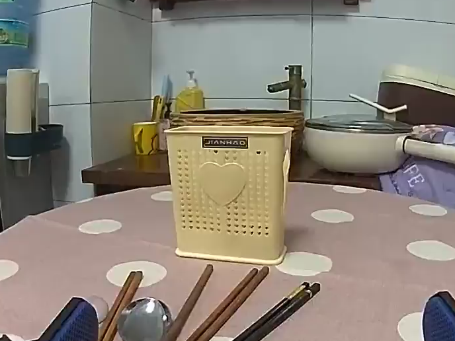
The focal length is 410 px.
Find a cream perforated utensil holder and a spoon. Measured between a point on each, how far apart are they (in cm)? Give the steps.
Cream perforated utensil holder: at (227, 174), depth ~ 45.1 cm
Spoon: at (146, 320), depth ~ 30.8 cm
Difference in the image plane ~ 13.3 cm
Depth difference = 45.1 - 30.8 = 14.3 cm
Total distance = sqrt(difference in the image plane**2 + depth difference**2) = sqrt(13.3**2 + 14.3**2) = 19.5 cm
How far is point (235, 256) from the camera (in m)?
0.476
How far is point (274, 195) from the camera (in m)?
0.449
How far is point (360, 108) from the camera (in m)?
1.344
